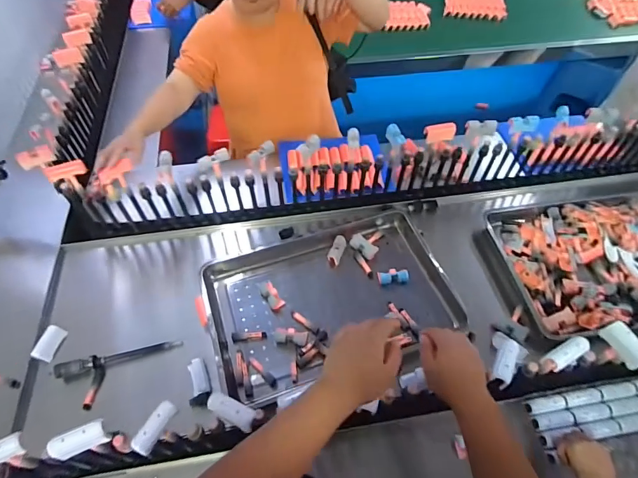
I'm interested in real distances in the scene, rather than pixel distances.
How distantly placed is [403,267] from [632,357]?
0.53 m

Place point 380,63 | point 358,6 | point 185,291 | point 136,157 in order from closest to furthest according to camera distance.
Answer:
point 136,157
point 358,6
point 185,291
point 380,63

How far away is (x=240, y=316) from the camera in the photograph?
3.231 feet

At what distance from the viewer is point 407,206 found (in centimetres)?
122.4

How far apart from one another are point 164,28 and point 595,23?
2291mm

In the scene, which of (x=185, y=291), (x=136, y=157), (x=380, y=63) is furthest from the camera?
(x=380, y=63)

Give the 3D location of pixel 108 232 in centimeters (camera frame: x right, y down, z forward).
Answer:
(-60.7, -1.9, 113.5)

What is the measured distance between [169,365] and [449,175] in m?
0.94

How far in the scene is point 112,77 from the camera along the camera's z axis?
1.61m

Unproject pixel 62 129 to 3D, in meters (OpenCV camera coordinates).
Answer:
(-0.759, -0.325, 1.164)

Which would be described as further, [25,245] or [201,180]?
[25,245]

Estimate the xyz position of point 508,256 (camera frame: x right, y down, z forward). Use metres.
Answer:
(0.513, 0.047, 1.066)

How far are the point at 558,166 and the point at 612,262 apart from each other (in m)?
0.34

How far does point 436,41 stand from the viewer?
249.8 cm

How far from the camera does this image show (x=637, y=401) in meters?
0.84

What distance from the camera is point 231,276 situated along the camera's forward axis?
3.441ft

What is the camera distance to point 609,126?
3.728ft

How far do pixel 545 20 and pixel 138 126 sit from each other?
2.40 m

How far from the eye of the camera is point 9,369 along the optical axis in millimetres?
1065

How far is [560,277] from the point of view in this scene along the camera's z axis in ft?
3.47

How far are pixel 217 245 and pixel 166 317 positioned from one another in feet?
1.22

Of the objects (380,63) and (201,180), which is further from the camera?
(380,63)
